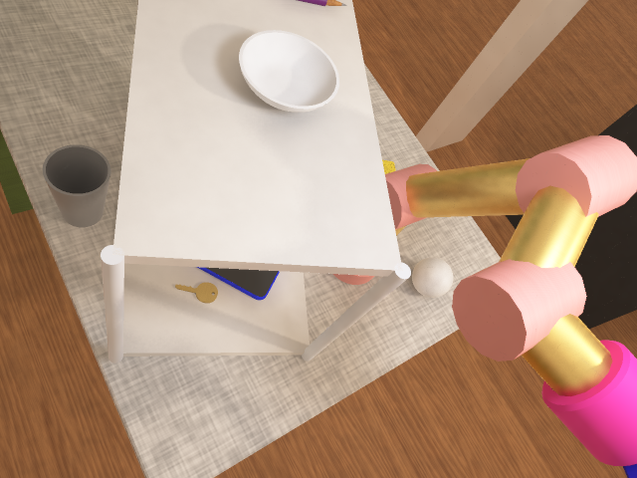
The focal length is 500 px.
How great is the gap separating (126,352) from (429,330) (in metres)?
0.395

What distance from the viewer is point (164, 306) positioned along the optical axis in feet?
1.910

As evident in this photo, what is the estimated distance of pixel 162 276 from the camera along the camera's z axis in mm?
598

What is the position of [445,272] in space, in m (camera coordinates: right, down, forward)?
(0.173, 0.045, 0.685)

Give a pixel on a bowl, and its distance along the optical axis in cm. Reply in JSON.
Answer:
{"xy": [289, 71], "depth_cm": 47.2}

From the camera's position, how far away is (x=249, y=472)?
1.340m

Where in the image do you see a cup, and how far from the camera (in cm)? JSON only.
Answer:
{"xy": [78, 178], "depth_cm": 59.7}

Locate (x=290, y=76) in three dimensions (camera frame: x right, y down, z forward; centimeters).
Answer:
(-2.6, -15.2, 46.9)

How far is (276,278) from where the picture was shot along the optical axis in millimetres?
639

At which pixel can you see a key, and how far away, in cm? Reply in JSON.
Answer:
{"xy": [201, 292], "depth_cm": 60.1}

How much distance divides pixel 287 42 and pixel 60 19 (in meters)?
0.467

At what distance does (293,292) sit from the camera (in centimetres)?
64.5

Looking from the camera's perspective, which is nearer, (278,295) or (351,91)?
(351,91)

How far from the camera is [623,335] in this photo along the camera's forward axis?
2.025m

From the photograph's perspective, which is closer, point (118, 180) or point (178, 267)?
point (178, 267)

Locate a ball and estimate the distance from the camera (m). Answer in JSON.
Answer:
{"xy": [432, 277], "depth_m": 0.682}

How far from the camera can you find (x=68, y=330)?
1.357 m

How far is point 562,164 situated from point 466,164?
1.901 meters

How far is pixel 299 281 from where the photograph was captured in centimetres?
65.5

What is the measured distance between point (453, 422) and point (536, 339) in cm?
140.0

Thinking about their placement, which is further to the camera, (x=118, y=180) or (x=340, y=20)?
(x=118, y=180)
